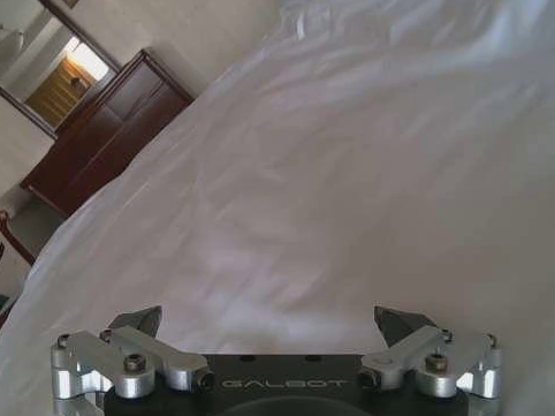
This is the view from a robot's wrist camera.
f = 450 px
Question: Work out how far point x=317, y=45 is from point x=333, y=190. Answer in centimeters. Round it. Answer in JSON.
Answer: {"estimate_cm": 41}

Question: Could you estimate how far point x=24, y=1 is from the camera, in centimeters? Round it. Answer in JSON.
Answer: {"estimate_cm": 271}

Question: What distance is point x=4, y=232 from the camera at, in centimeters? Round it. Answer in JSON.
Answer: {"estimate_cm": 249}

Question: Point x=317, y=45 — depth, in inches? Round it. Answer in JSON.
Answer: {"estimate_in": 27}

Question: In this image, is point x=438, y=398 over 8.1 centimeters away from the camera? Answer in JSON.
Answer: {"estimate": true}

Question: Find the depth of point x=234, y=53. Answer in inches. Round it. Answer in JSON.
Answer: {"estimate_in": 121}

